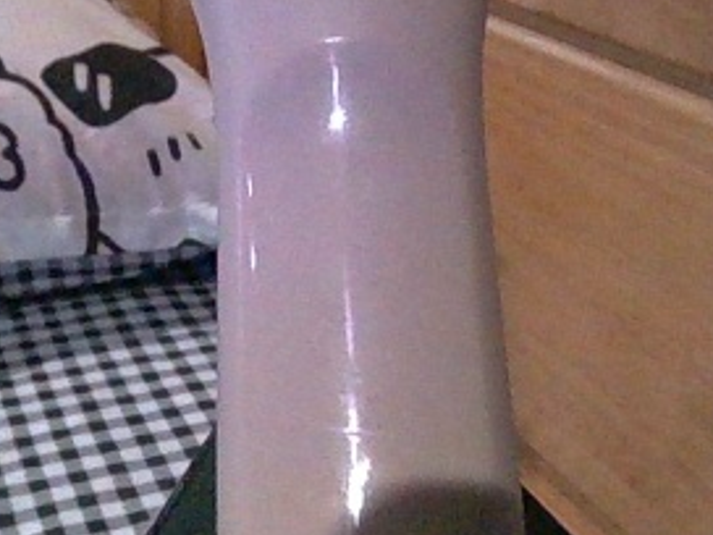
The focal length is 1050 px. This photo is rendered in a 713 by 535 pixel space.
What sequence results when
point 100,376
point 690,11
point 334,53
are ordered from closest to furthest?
1. point 334,53
2. point 690,11
3. point 100,376

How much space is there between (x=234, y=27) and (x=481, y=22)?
0.072 ft

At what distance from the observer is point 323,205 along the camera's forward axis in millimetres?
80

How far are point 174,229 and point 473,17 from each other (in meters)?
0.62

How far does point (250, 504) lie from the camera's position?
74 millimetres

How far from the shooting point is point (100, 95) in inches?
27.01

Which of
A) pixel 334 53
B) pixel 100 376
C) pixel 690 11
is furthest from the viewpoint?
pixel 100 376

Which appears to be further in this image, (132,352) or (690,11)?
(132,352)

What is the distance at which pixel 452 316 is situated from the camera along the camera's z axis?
78mm

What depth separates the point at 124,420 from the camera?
0.61m

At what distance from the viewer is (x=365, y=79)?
0.278ft

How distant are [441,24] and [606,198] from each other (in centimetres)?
38.5

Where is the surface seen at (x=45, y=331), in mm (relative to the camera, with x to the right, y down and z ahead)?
(-212, 44, 697)

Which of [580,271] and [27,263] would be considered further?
[27,263]

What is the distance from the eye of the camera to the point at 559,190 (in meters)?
0.49

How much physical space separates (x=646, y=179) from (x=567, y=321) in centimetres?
9.0

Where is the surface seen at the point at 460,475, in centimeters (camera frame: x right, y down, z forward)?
(0.7, 1.4, 7.4)

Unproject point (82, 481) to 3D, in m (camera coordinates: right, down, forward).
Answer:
(-0.149, 0.116, 0.560)

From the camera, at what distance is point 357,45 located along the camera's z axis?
8.6 centimetres

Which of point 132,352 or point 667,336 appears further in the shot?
point 132,352

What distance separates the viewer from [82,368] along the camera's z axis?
65.9cm

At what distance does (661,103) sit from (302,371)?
375 mm

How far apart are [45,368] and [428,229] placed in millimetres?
616
